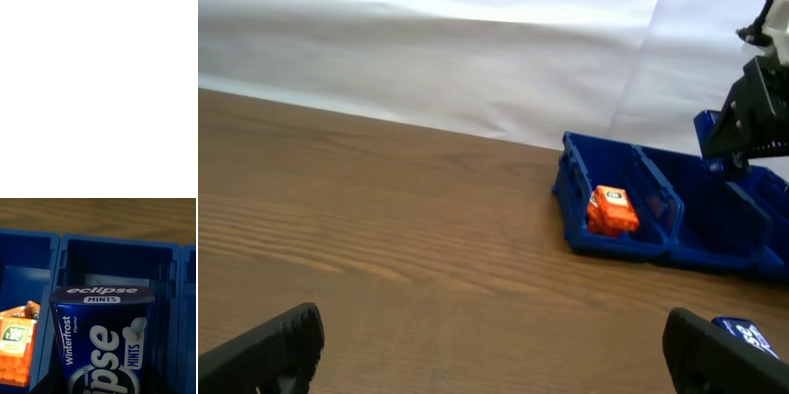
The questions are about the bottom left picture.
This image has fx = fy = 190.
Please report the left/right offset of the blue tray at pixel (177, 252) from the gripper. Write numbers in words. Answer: Right by five centimetres.
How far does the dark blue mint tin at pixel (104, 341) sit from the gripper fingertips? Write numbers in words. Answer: Four centimetres.
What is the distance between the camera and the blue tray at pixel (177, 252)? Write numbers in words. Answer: Fifteen centimetres.
